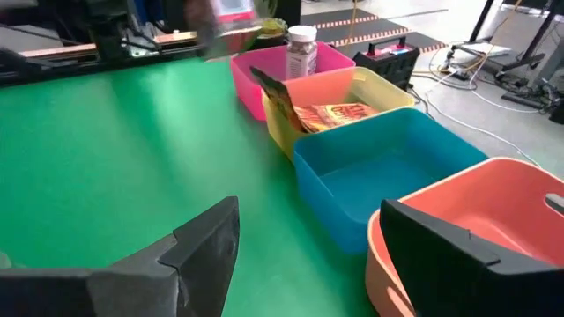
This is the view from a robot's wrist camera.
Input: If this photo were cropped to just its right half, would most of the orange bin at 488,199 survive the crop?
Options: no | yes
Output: yes
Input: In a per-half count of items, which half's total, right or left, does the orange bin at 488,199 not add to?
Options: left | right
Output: left
